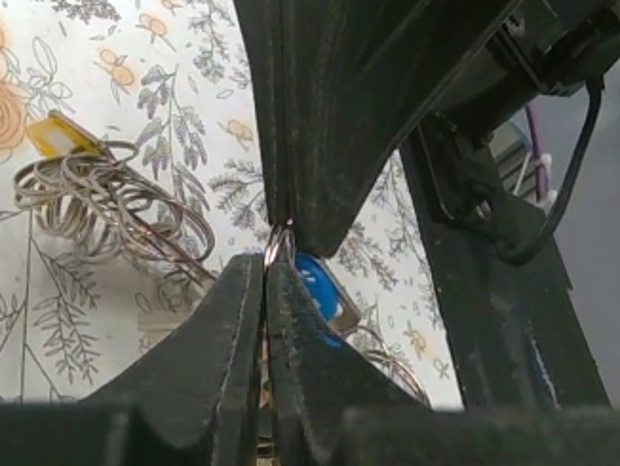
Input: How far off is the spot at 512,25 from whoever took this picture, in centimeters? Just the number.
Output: 41.7
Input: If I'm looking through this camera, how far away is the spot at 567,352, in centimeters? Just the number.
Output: 43.2
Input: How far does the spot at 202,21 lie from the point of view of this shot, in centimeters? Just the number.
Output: 38.8
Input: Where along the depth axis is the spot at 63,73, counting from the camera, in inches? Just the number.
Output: 12.0
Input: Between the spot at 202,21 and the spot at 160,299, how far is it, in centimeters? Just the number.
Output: 17.7
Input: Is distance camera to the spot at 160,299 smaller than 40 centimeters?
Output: yes
